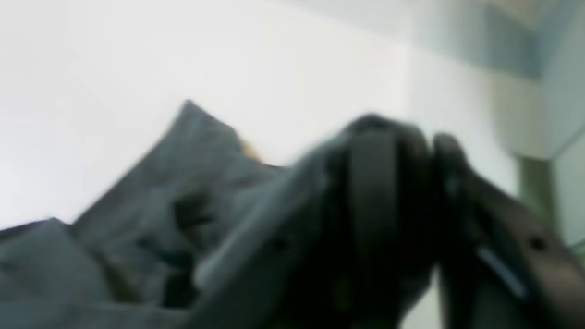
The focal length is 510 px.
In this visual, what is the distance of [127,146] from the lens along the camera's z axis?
0.471 metres

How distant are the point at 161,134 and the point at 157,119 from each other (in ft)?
0.050

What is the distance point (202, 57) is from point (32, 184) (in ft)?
0.604

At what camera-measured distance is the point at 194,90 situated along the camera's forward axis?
20.10 inches

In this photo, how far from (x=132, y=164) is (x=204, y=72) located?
116 mm

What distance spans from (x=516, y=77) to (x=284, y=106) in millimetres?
284

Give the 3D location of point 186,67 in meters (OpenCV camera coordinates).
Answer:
(-0.094, -0.090, 0.521)

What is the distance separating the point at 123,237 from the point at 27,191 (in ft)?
0.282

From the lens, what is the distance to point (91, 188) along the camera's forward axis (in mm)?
449

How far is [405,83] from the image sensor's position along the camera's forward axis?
555mm

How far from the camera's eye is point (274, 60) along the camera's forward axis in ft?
1.779

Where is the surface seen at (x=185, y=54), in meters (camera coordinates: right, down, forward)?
(-0.096, -0.103, 0.528)

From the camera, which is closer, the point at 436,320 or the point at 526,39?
the point at 436,320

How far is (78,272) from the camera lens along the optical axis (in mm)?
385

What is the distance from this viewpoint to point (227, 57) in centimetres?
53.6

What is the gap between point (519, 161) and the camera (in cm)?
51.8

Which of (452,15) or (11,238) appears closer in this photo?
(11,238)

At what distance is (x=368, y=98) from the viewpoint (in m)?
0.538

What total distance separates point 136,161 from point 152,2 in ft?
0.616

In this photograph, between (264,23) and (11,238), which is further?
(264,23)

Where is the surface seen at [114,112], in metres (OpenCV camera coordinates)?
(-0.146, -0.043, 0.486)
